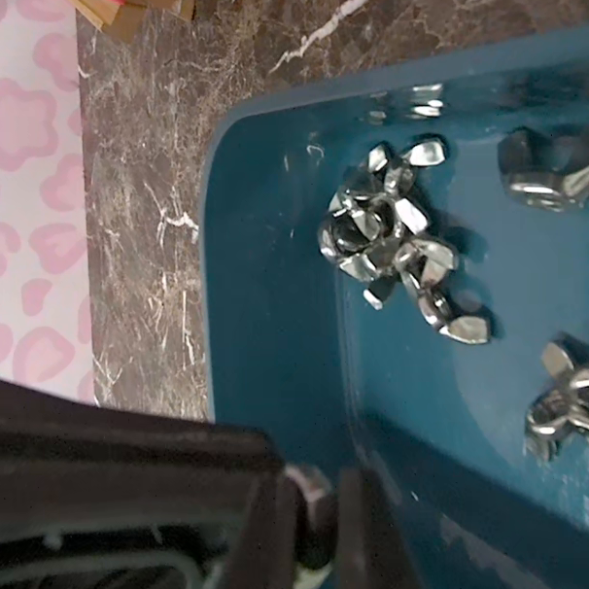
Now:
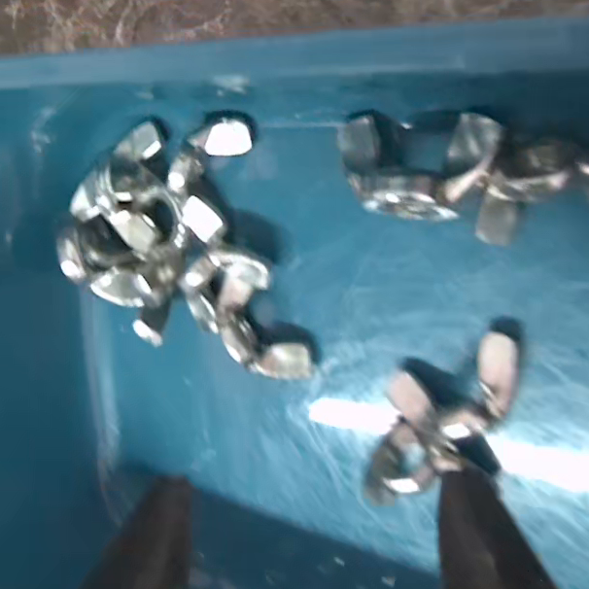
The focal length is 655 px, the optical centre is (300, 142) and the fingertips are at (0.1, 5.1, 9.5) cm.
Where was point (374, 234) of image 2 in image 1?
[535, 230]
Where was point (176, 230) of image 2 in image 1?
[396, 225]
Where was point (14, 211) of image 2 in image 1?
[296, 210]
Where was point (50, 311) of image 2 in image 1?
[314, 282]
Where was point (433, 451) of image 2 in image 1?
[576, 411]
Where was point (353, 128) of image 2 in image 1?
[510, 140]
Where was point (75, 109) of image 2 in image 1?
[330, 134]
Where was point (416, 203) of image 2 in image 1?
[552, 197]
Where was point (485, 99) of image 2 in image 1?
out of view
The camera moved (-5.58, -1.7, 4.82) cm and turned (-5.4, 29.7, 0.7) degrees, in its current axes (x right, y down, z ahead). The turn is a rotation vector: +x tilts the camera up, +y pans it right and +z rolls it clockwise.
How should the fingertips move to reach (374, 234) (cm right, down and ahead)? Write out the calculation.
Same point in image 1: (535, 230)
Lens distortion: small
Corrected for the turn = (535, 230) rotated by (5.4, -29.7, -0.7) degrees = (185, 163)
Disparity in x = 185 − 374 = -189 px
Pixels from centre = 185 − 300 = -115 px
Depth = (focal length × move right − pixels from centre × move ahead) / disparity = (655 × (-5.58) − (-115) × 4.82) / (-189) = (-3654.9 − (-554.3)) / (-189) = -3100.6 / (-189) = 16.4 cm
Right of the camera ≈ 1.8 cm
Down from the camera ≈ 2.1 cm
Offset = (right, down, depth) − fingertips = (1.8, 2.1, 16.4) − (0.1, 5.1, 9.5) = (1.7, -3.0, 6.9) cm
Between the fingers? no
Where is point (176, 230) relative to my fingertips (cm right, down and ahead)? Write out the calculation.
Same point in image 1: (396, 225)
Lens distortion: small
Corrected for the turn = (396, 225) rotated by (5.4, -29.7, -0.7) degrees = (45, 166)
Disparity in x = 45 − 176 = -131 px
Pixels from centre = 45 − 300 = -255 px
Depth = (focal length × move right − pixels from centre × move ahead) / disparity = (655 × (-5.58) − (-255) × 4.82) / (-131) = (-3654.9 − (-1229.1)) / (-131) = -2425.8 / (-131) = 18.5 cm
Right of the camera ≈ -3.5 cm
Down from the camera ≈ 2.3 cm
Offset = (right, down, depth) − fingertips = (-3.5, 2.3, 18.5) − (0.1, 5.1, 9.5) = (-3.6, -2.8, 9.0) cm
Between the fingers? no
